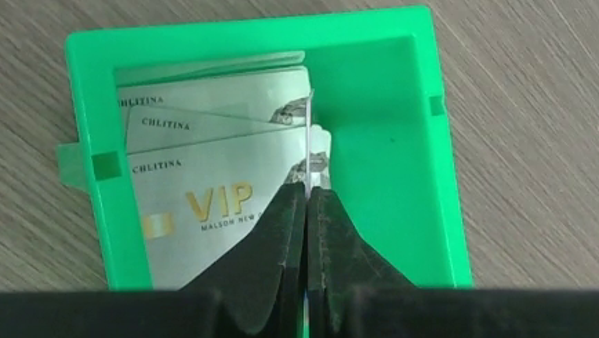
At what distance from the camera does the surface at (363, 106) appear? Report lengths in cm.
23.6 centimeters.
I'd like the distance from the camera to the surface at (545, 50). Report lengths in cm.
34.4 centimeters.
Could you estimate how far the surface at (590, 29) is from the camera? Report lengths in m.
0.364 meters.
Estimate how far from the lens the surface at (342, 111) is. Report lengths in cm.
24.9 centimeters.
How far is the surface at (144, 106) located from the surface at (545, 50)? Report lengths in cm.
24.2 centimeters.
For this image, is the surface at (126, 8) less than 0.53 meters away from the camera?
Yes.
